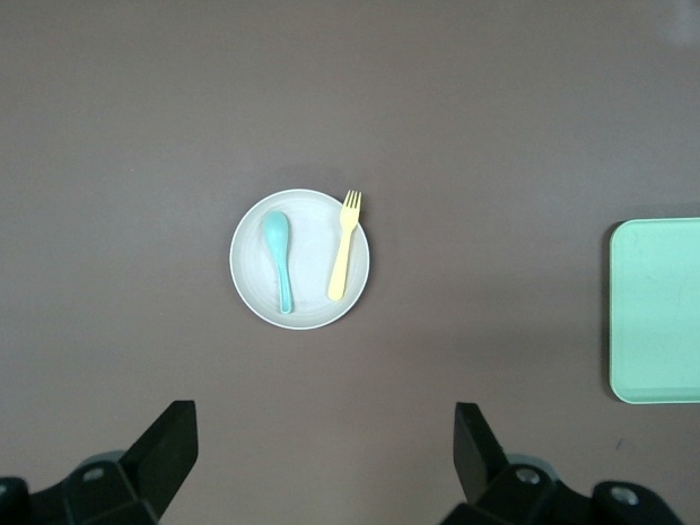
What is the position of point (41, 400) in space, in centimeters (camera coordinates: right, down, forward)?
(-46.7, 20.8, 65.8)

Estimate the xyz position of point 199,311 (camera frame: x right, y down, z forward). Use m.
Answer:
(-0.223, 0.072, 0.647)

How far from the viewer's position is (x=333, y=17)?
626mm

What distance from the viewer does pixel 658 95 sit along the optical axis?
2.015ft

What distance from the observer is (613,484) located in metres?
0.100

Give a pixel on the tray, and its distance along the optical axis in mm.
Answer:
(661, 311), 614 mm

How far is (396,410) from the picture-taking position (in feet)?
2.097

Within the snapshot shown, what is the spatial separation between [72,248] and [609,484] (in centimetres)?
72.9

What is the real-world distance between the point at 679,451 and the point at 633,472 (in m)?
0.071

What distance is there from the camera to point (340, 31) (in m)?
0.627

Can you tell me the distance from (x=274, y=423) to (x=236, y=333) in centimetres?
14.6

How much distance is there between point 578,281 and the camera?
0.625 m

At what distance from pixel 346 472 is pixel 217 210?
0.431 metres

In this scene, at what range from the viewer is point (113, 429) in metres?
0.655

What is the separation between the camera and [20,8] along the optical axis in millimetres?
642
